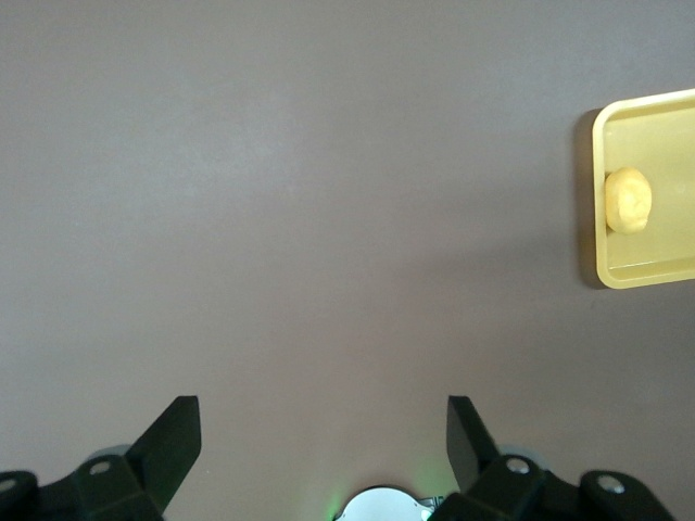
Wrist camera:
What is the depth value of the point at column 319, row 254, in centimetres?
63.7 centimetres.

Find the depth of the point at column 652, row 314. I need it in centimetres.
63.6 centimetres.

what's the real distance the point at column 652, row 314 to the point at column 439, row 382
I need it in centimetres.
34.0 centimetres.

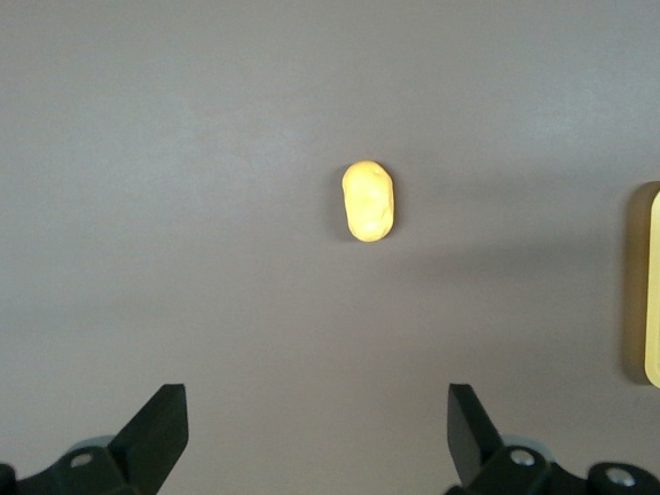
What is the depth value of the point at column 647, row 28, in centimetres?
48.3 centimetres.

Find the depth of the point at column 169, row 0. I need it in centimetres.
52.7 centimetres.

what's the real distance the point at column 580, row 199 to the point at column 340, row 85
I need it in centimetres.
31.9 centimetres.

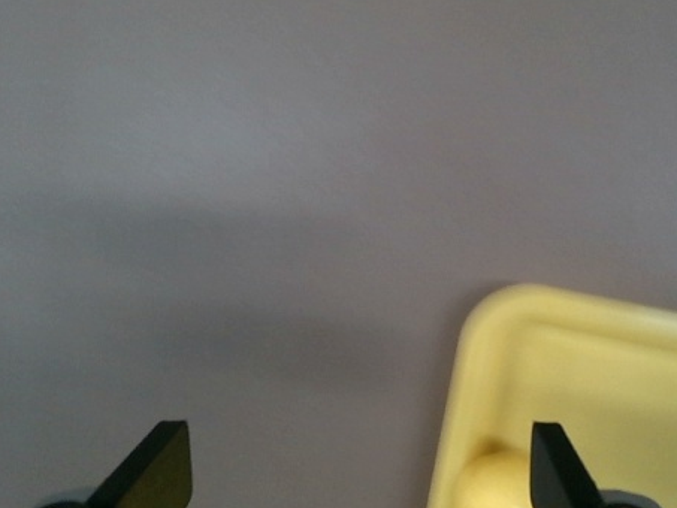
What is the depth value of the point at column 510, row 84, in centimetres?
31.0 centimetres.

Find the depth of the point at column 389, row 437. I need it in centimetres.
34.3 centimetres.

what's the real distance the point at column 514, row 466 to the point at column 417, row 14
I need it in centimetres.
25.4 centimetres.

